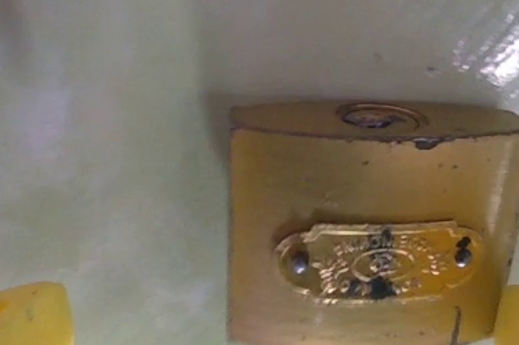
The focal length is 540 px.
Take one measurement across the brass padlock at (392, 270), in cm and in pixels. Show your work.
Actual span ≈ 4.5 cm
Edges: (230, 268), (508, 272)
Apparent span = sqrt((508 - 230)^2 + (272 - 268)^2) = 278 px
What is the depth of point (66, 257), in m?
0.104
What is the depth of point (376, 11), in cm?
8.9
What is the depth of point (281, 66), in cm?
9.2
